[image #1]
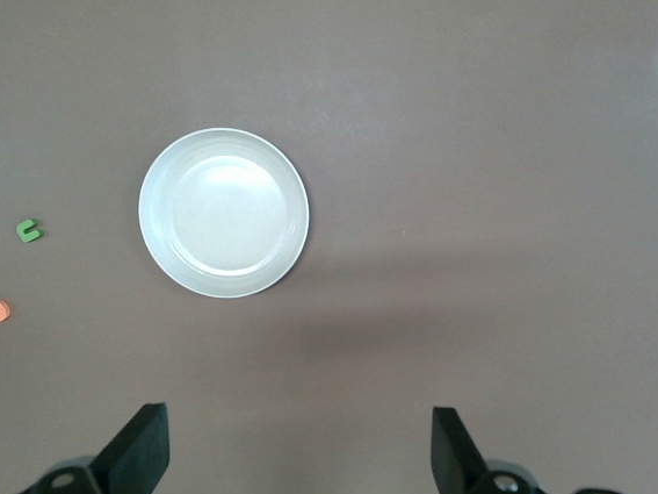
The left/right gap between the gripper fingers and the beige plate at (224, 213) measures 117 mm to the left.
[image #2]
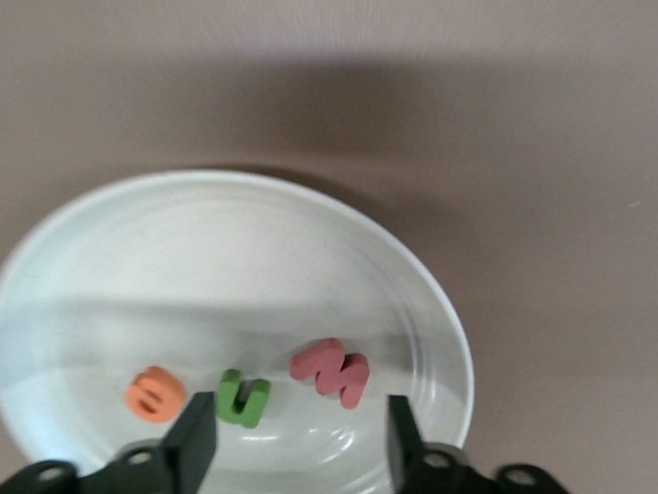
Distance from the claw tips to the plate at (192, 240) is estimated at 79 mm.
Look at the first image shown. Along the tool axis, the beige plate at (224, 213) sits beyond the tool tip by 388 mm.
